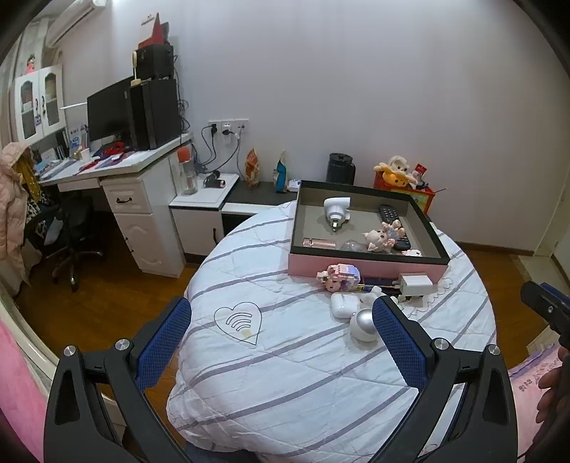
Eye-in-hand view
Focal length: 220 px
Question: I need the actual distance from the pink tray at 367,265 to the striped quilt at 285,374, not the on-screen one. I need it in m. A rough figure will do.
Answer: 0.20 m

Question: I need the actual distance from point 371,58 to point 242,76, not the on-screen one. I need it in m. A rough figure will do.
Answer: 0.72 m

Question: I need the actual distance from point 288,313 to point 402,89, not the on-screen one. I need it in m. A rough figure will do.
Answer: 1.29 m

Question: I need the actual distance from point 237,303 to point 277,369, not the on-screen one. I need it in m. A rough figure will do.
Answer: 0.11 m

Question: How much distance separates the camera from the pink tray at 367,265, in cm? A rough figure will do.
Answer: 32 cm

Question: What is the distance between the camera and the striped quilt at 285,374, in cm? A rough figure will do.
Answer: 22 cm

